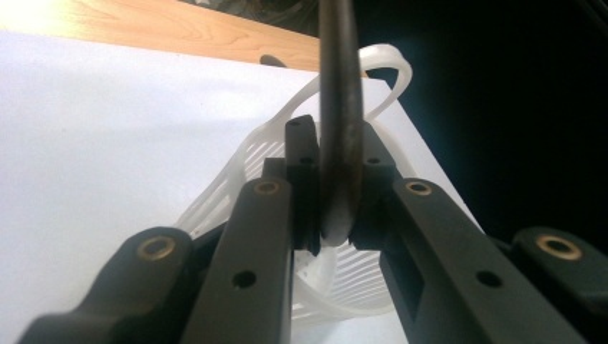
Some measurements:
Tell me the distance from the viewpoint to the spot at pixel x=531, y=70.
Around 54.8 cm

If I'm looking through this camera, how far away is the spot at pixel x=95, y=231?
Around 15.7 cm

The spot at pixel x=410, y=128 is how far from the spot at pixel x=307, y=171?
Around 46.8 cm

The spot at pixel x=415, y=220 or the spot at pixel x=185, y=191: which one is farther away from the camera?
The spot at pixel x=185, y=191

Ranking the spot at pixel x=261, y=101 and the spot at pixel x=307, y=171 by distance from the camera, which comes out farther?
The spot at pixel x=261, y=101

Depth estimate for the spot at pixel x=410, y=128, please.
Around 51.6 cm

